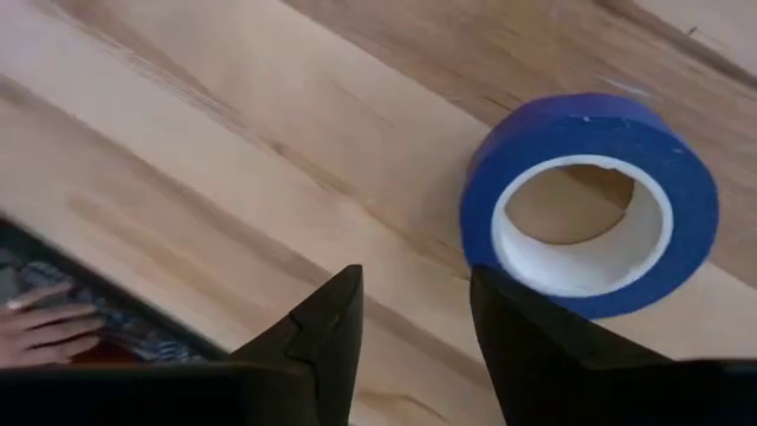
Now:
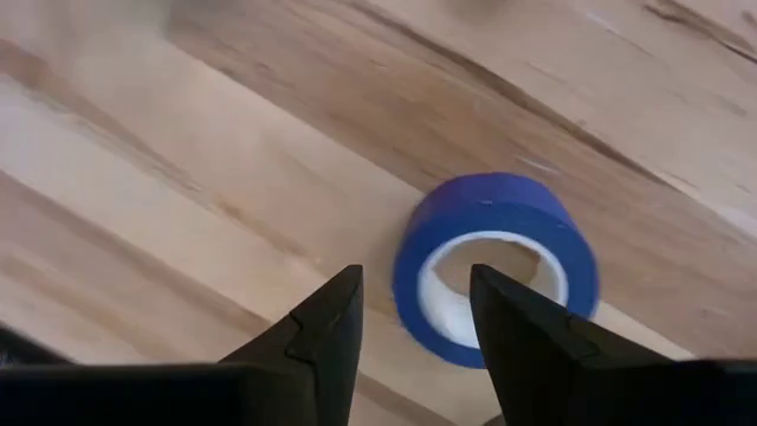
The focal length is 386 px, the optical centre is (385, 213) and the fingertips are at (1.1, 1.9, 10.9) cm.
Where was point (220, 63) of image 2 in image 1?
out of view
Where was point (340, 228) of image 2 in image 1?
[394, 166]
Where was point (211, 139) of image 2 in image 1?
[257, 68]
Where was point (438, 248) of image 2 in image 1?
[514, 181]
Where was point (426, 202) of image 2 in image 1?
[494, 133]
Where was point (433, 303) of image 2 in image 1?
[507, 248]
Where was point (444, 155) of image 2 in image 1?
[513, 79]
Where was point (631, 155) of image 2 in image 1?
[755, 70]
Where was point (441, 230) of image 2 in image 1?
[518, 158]
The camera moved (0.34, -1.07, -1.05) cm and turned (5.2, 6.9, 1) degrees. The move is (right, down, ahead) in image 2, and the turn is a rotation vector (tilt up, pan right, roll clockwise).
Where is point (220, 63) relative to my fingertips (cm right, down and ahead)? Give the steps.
In image 1: out of view, so can't triangulate
Estimated depth ≈ 13.9 cm
Right of the camera = (x - centre x) · depth / focal length = (220 - 385) · 13.9 / 386 = -5.9 cm
Down from the camera = (y - centre y) · depth / focal length = (63 - 213) · 13.9 / 386 = -5.4 cm
From the fingertips = (right, down, depth) - fingertips = (-5.9, -5.4, 13.9) - (1.1, 1.9, 10.9) = (-7.0, -7.3, 3.0) cm
Is that point where the fingertips would close? no
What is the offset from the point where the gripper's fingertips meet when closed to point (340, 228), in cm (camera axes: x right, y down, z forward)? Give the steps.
In image 1: (394, 166)
Lens distortion: small
Corrected for the turn = (394, 166) rotated by (-5.2, -6.9, -1) degrees = (347, 201)
Disparity in y = 201 - 228 = -27 px
Pixels from centre = 201 - 213 = -12 px
Depth = (focal length · move down - pixels from centre · move ahead) / disparity = (386 · (-1.07) - (-12) · (-1.05)) / (-27) = (-413.02 - 12.6) / (-27) = -425.62 / (-27) = 15.8 cm
Right of the camera = (x - centre x) · depth / focal length = (340 - 385) · 15.8 / 386 = -1.8 cm
Down from the camera = (y - centre y) · depth / focal length = (228 - 213) · 15.8 / 386 = 0.6 cm
From the fingertips = (right, down, depth) - fingertips = (-1.8, 0.6, 15.8) - (1.1, 1.9, 10.9) = (-2.9, -1.3, 4.9) cm
Is that point where the fingertips would close? no
